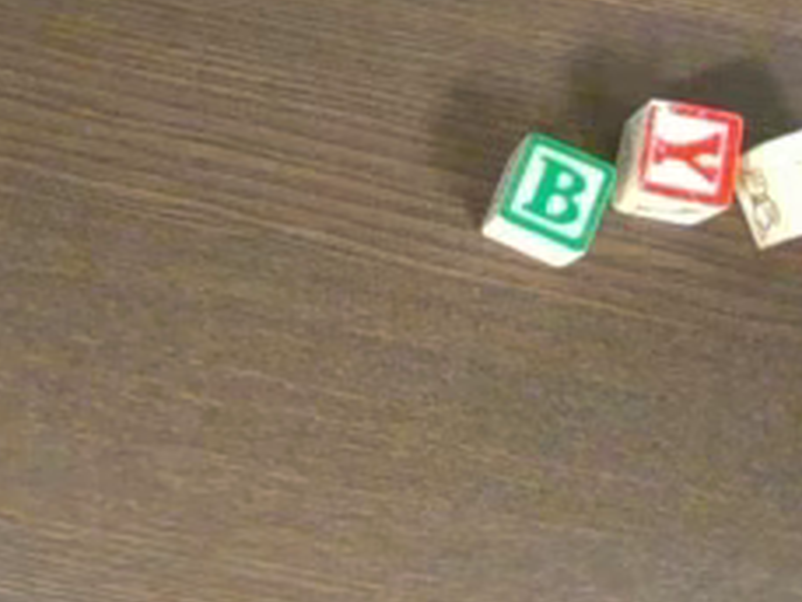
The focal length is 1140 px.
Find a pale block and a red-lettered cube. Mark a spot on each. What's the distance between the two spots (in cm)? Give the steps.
Pale block: at (800, 180), depth ~ 35.1 cm
Red-lettered cube: at (684, 138), depth ~ 35.2 cm
Offset in the image plane ~ 3.8 cm
Depth offset = 35.2 - 35.1 = 0.1 cm
Total distance = sqrt(offset in the image plane**2 + depth offset**2) = sqrt(3.8**2 + 0.1**2) = 3.8 cm
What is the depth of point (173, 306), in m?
0.375
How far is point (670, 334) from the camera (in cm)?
37.5
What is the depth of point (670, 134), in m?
0.352
